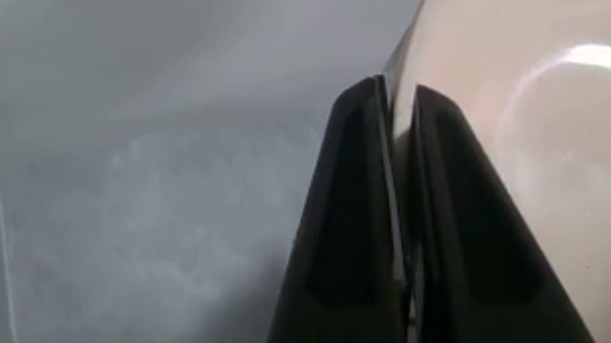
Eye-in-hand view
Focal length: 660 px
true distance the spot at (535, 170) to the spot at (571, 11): 4.4 cm
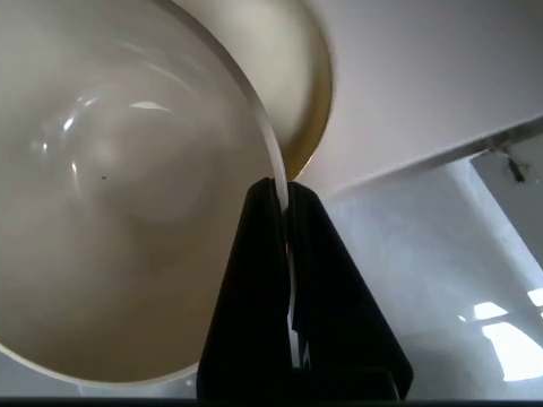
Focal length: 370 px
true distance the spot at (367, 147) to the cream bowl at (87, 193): 17.2 cm
